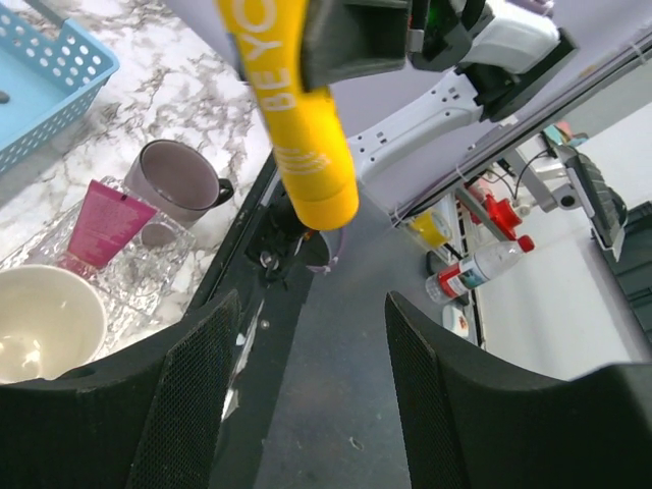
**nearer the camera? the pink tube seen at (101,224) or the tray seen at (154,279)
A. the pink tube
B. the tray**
A

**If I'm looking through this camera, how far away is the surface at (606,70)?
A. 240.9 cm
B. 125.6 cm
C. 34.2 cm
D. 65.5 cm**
D

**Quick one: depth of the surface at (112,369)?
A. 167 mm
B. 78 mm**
B

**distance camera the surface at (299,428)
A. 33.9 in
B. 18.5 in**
B

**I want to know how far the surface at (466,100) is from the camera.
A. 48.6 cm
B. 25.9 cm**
A

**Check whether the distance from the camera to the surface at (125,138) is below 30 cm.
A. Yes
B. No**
B

